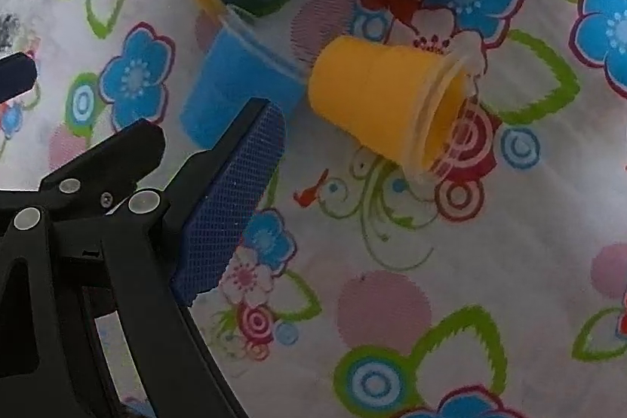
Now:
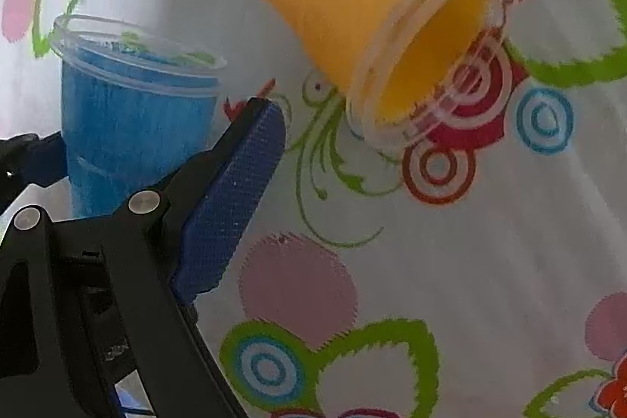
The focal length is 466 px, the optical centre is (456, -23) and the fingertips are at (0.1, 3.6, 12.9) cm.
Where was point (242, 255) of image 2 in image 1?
[334, 300]
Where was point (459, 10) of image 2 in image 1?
[453, 92]
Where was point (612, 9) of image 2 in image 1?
[546, 65]
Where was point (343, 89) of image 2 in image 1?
[391, 164]
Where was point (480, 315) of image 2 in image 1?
[516, 288]
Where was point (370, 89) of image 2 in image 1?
[415, 161]
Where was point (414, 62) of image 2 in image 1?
[433, 133]
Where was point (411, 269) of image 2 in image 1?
[460, 270]
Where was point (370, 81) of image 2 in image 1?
[414, 156]
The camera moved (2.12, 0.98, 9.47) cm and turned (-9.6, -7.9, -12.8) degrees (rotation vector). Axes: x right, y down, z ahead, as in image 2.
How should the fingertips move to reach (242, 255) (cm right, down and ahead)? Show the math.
Match in image 1: (334, 300)
Lens distortion: significant, but it mostly cancels in the depth
Without the rotation = (334, 300) rotated by (9.6, 7.9, 12.8) degrees = (356, 165)
Parallax in x = 356 - 242 = 114 px
Pixels from centre = 356 - 456 = -100 px
Depth = (focal length * move right - pixels from centre * move ahead) / parallax = (466 * 2.12 - (-100) * 9.47) / 114 = (987.92 - (-947)) / 114 = 1934.92 / 114 = 17.0 cm
Right of the camera ≈ -9.9 cm
Down from the camera ≈ 12.8 cm
From the fingertips = (right, down, depth) - fingertips = (-9.9, 12.8, 17.0) - (0.1, 3.6, 12.9) = (-10.0, 9.2, 4.1) cm
Would closing now pinch that exact spot? no
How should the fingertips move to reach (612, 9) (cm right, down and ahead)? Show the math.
Match in image 1: (546, 65)
Lens distortion: too large to triangulate
Depth ≈ 19.3 cm
Right of the camera ≈ 6.7 cm
Down from the camera ≈ 1.4 cm
From the fingertips = (right, down, depth) - fingertips = (6.7, 1.4, 19.3) - (0.1, 3.6, 12.9) = (6.6, -2.2, 6.4) cm
Would closing now pinch that exact spot? no
